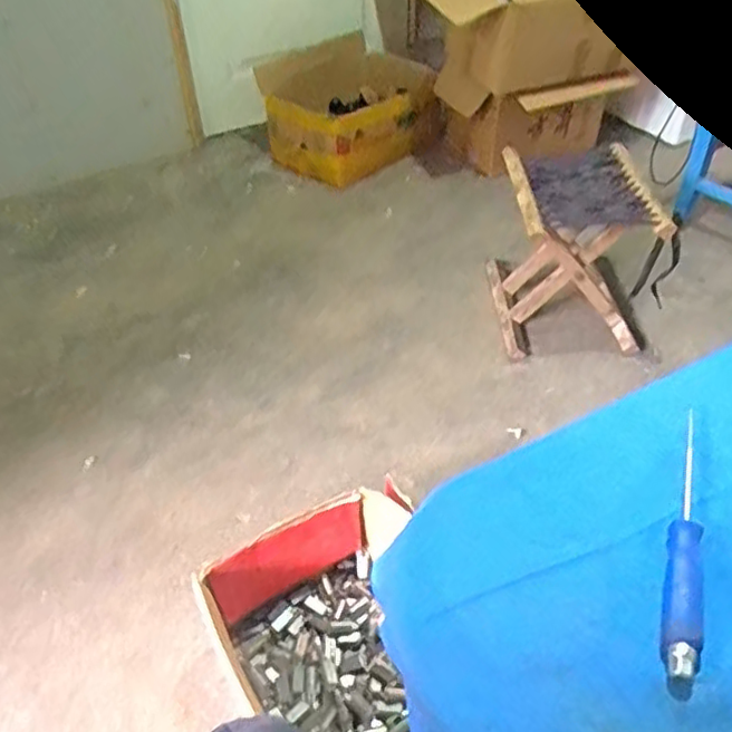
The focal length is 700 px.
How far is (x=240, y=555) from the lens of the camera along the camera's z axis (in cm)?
94.2

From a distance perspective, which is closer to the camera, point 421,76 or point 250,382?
point 250,382

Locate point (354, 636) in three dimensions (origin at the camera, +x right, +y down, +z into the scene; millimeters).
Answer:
(-17, 384, 1000)

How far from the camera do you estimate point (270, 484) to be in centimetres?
124.8

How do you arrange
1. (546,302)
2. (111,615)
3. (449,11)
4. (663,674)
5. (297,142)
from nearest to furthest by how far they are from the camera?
(663,674) → (111,615) → (546,302) → (449,11) → (297,142)

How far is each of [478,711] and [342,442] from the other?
98.4 cm

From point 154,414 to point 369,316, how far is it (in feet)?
1.697

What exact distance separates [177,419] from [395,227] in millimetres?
866

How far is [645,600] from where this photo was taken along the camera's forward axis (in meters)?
0.384

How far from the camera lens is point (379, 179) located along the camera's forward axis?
2082mm

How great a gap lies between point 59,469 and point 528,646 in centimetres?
118.9

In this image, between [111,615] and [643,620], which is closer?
[643,620]

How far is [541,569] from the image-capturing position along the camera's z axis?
40.2cm

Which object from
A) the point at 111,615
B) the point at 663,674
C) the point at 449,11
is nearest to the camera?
the point at 663,674

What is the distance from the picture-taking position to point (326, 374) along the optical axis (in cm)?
147.5

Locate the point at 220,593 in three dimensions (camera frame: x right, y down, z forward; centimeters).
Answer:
(-19.6, 30.5, 94.7)

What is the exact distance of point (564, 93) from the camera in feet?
6.313

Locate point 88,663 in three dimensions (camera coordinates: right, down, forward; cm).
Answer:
(-40.2, 43.1, 102.1)

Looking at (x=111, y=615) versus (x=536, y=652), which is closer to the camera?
(x=536, y=652)

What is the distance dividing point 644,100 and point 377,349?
4.005 ft

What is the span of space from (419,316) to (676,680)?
4.155 feet

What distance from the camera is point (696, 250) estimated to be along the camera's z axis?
5.860 feet

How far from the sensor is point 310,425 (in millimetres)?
1367
